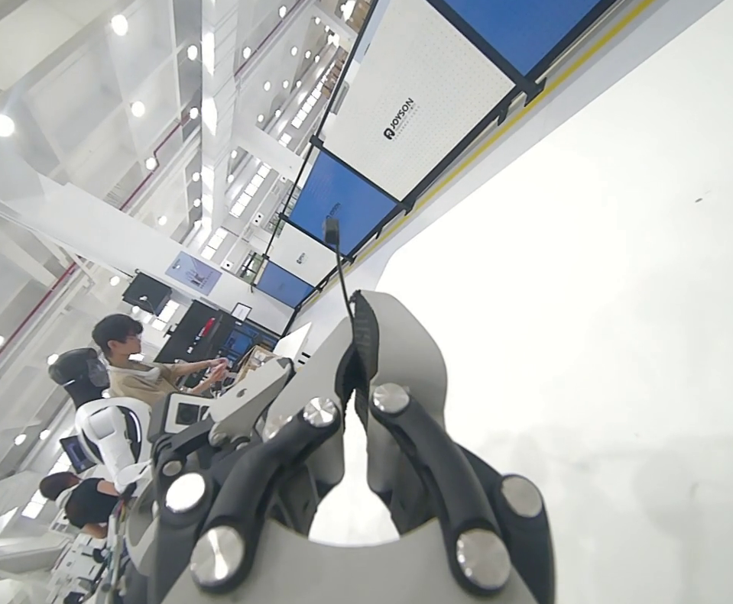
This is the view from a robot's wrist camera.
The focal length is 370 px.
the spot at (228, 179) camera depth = 6313mm.
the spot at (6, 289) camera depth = 4598mm.
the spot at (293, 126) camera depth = 6322mm.
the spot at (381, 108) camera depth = 2612mm.
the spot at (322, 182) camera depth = 3399mm.
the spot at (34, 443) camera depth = 5549mm.
